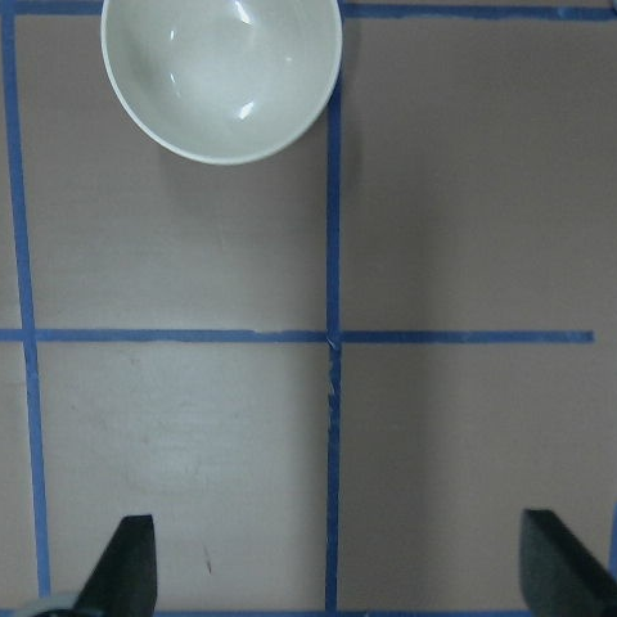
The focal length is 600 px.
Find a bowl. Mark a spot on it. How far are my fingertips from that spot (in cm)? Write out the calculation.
Where the fingertips would meet: pixel (333, 524), depth ≈ 16.0 cm
Bowl: pixel (225, 80), depth ≈ 44.1 cm
Ahead = object depth - fingertip depth = 44.1 - 16.0 = 28.1 cm
Right of the fingertips ≈ -5.8 cm
Down from the fingertips ≈ -22.8 cm
Distance = √(ahead² + right² + down²) = √(28.1² + (-5.8)² + (-22.8)²) = 36.6 cm
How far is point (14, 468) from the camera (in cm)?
48.7
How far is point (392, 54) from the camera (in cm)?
44.0
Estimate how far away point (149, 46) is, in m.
0.420
